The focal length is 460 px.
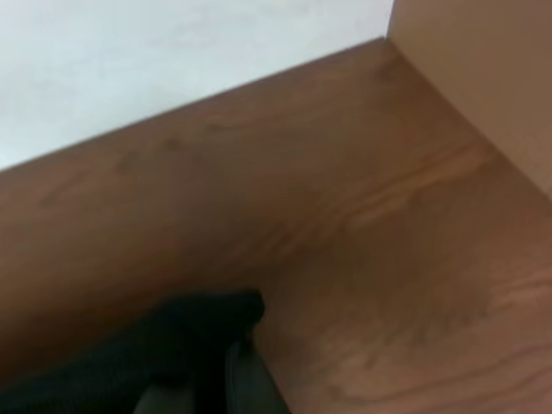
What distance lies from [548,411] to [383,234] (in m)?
0.27

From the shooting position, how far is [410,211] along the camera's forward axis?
0.70m

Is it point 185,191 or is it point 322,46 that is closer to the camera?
point 185,191

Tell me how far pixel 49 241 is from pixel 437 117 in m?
0.66

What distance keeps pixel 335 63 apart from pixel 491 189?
1.171ft

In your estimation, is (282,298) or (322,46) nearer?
(282,298)

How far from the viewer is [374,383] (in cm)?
56.9

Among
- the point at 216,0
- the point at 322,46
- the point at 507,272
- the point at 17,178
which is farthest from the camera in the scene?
the point at 322,46

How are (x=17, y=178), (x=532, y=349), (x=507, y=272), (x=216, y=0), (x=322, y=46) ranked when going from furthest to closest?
(x=322, y=46)
(x=17, y=178)
(x=216, y=0)
(x=507, y=272)
(x=532, y=349)

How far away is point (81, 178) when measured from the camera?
29.42 inches

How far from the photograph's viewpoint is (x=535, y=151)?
701mm

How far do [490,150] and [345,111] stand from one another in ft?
0.75

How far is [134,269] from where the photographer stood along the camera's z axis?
0.65m

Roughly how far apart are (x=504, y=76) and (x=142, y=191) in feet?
1.83

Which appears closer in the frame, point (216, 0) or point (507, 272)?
point (507, 272)

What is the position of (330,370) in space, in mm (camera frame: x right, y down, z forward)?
(64, 198, 577)

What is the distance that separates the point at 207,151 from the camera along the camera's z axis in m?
0.77

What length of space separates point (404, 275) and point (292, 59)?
44.3 cm

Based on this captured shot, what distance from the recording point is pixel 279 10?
0.76m

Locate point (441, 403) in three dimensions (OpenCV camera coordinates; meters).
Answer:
(0.185, 0.223, 0.557)

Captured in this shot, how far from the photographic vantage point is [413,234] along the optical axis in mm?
680

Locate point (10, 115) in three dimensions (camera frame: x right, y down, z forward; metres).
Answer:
(-0.421, -0.145, 0.679)

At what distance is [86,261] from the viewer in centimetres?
66.1
